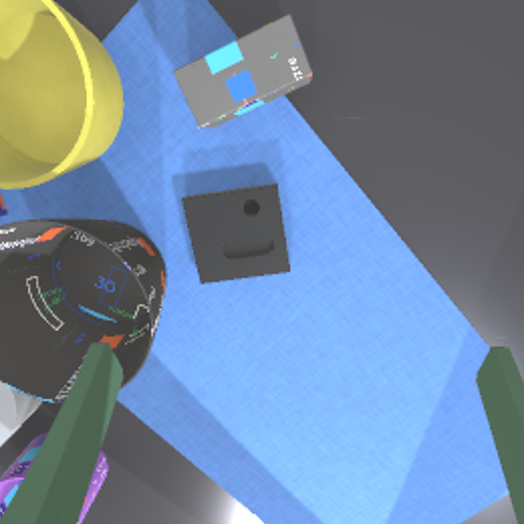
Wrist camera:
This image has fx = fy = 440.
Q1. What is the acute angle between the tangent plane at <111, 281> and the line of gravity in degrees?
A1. 90

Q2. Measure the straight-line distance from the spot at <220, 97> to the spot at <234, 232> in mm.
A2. 97

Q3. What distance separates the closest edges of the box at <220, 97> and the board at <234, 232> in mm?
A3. 45

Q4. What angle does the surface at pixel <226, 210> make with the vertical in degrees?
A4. 90

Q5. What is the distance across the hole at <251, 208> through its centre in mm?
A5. 13

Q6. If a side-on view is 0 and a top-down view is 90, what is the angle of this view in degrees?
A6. 74

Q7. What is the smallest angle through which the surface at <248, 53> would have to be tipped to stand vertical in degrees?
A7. 90

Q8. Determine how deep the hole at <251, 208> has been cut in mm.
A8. 8

